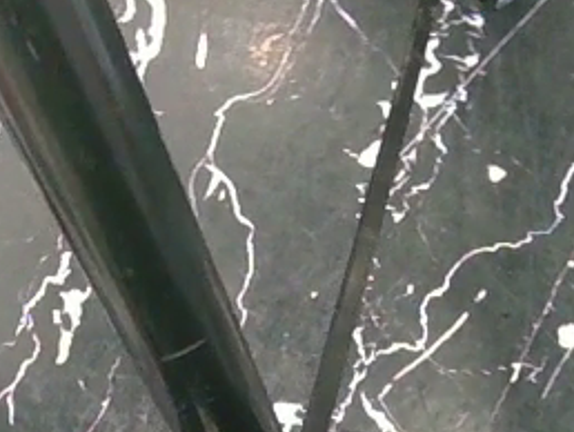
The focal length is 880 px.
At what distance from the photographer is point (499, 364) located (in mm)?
239

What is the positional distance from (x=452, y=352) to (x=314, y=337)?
4.3cm

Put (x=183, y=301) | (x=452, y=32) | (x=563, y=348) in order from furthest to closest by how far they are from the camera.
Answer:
(x=452, y=32) → (x=563, y=348) → (x=183, y=301)

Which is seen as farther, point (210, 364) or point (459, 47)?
point (459, 47)

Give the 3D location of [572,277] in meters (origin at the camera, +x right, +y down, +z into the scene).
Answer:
(0.077, 0.017, 0.233)

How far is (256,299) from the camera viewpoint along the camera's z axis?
10.71 inches

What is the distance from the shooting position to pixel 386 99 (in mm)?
260

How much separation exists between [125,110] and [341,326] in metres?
0.188

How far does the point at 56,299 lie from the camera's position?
0.998 feet

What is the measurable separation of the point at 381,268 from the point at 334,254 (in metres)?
0.015

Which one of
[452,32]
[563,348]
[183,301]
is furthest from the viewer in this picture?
[452,32]

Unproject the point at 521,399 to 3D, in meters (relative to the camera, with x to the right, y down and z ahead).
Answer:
(0.065, 0.051, 0.236)

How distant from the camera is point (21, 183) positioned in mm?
314

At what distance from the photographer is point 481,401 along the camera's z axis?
0.240 metres

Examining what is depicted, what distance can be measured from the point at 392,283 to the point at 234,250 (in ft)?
0.173

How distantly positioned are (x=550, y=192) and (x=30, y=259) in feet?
0.587

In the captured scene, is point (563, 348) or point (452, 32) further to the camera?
point (452, 32)

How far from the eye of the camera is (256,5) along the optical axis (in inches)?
11.00

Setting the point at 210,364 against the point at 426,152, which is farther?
the point at 426,152

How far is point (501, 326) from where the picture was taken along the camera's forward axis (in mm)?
240

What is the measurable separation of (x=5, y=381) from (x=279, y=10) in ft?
0.529

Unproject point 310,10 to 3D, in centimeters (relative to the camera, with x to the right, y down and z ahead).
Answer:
(0.7, -6.0, 27.2)

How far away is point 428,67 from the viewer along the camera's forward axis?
25.5cm
